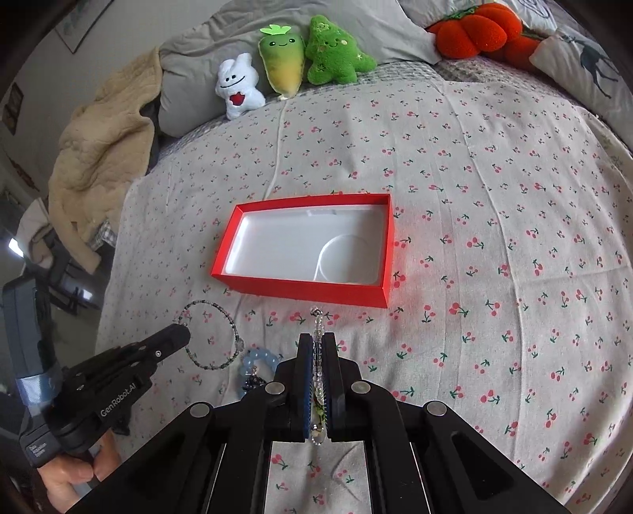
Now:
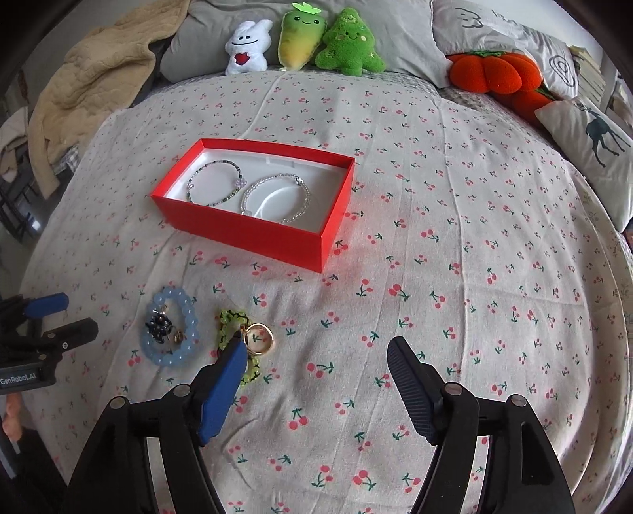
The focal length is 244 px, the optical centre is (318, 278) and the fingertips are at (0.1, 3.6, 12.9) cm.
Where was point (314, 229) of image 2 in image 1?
[374, 280]
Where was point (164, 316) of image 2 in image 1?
[257, 376]
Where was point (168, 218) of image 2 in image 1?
[232, 286]
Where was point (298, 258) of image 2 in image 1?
[365, 301]
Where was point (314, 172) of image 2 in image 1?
[356, 215]
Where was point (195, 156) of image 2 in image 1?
[237, 223]
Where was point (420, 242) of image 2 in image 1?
[468, 253]
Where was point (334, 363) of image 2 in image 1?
[414, 387]
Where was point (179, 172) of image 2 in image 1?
[228, 243]
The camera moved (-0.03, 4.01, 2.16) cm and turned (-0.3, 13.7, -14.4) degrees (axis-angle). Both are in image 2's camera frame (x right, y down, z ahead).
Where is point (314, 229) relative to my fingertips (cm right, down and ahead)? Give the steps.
Match in image 1: (374, 280)
Lens distortion: small
Corrected for the turn = (374, 280) rotated by (0.3, -13.7, 14.4) degrees = (313, 285)
Disparity in y = 285 − 229 = 56 px
Pixels from centre = 285 − 278 = 7 px
Depth = (focal length × move down − pixels from centre × move ahead) / disparity = (244 × 4.01 − 7 × 2.16) / 56 = (978.44 − 15.12) / 56 = 963.32 / 56 = 17.2 cm
Right of the camera = (x − centre x) × depth / focal length = (314 − 318) × 17.2 / 244 = -0.3 cm
Down from the camera = (y − centre y) × depth / focal length = (229 − 278) × 17.2 / 244 = -3.5 cm
From the fingertips = (right, down, depth) − fingertips = (-0.3, -3.5, 17.2) − (0.1, 3.6, 12.9) = (-0.4, -7.1, 4.3) cm
Would closing now pinch that exact spot? no
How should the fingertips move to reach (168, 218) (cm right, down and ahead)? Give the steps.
Match in image 1: (232, 286)
Lens distortion: too large to triangulate
Depth by eye ≈ 21.4 cm
Right of the camera ≈ -15.6 cm
Down from the camera ≈ -6.2 cm
From the fingertips = (right, down, depth) − fingertips = (-15.6, -6.2, 21.4) − (0.1, 3.6, 12.9) = (-15.7, -9.8, 8.5) cm
Would closing now pinch that exact spot? no
